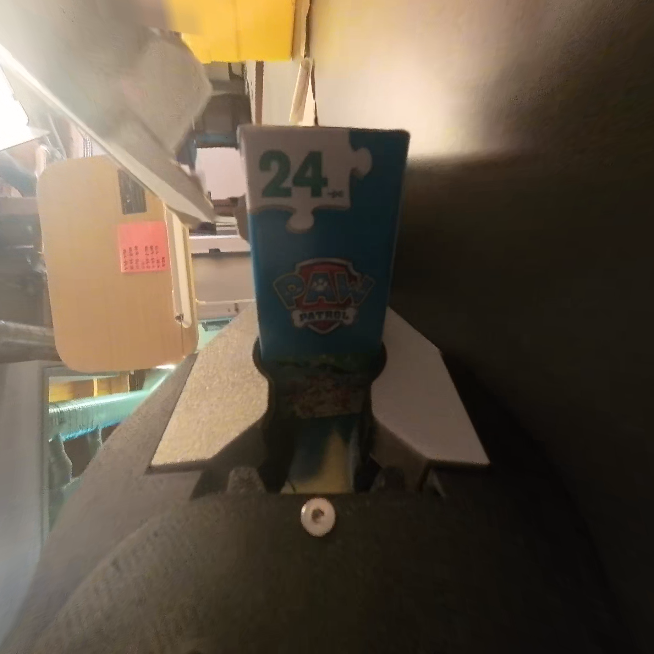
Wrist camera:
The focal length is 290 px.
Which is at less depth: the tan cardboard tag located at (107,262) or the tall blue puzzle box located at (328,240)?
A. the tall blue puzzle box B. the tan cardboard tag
A.
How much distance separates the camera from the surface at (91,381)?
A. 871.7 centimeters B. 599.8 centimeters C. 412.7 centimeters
C.
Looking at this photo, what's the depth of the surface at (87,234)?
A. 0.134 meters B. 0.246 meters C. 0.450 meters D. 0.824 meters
C.
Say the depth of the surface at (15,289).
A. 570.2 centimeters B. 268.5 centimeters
B.
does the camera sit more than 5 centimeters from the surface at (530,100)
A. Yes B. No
A.
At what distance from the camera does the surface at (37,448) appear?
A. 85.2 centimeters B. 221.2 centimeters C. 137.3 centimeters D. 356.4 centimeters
B.
